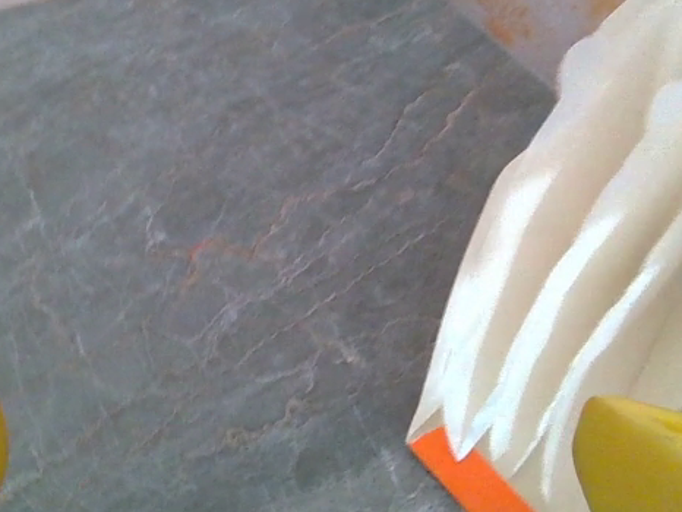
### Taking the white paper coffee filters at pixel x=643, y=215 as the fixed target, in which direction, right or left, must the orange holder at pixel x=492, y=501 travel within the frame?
right

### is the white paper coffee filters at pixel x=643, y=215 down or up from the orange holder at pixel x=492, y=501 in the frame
up

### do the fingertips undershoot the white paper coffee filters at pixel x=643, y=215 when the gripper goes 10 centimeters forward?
no

